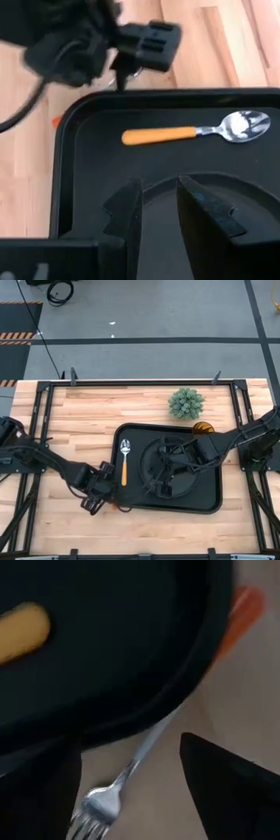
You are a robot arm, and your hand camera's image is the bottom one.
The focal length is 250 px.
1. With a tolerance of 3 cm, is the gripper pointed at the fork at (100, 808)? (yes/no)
no
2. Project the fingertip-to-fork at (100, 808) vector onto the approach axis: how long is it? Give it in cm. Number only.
1.7
